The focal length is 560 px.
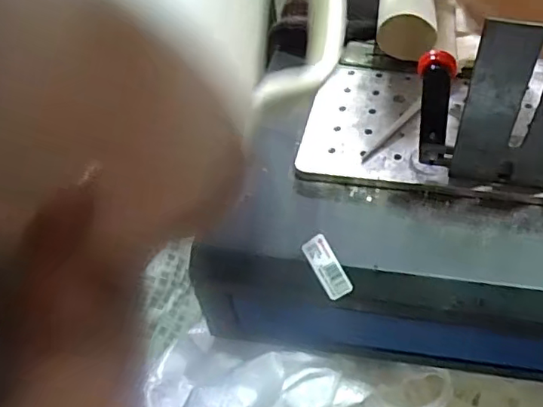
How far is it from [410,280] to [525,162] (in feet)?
0.361

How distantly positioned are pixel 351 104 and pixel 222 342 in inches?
8.35

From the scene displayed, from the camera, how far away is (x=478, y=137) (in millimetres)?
348

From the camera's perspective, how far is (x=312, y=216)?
0.385 metres

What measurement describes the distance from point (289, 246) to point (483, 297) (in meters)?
0.128

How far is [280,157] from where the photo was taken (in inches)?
16.50

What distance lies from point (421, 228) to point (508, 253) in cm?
5.9

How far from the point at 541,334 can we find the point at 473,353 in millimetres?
53

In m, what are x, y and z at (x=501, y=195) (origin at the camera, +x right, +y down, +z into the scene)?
(0.161, -0.005, 0.372)

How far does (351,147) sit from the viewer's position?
415 mm

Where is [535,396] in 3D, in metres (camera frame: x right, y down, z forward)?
(0.219, 0.160, 0.447)

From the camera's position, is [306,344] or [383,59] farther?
[383,59]

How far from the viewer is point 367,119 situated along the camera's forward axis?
1.422 ft

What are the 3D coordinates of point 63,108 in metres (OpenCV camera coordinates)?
(-0.132, -0.062, 0.376)

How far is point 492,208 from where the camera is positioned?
37.3 cm

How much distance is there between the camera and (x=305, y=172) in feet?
1.338

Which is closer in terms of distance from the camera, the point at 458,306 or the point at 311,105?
the point at 458,306

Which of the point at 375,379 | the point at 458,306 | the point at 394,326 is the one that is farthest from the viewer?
the point at 375,379

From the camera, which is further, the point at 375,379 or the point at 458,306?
the point at 375,379

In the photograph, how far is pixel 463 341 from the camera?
0.376 meters

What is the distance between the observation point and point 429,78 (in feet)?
1.109

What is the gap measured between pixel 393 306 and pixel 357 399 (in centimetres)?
9.7

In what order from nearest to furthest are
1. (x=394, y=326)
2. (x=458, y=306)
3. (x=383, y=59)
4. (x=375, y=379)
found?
(x=458, y=306) < (x=394, y=326) < (x=375, y=379) < (x=383, y=59)
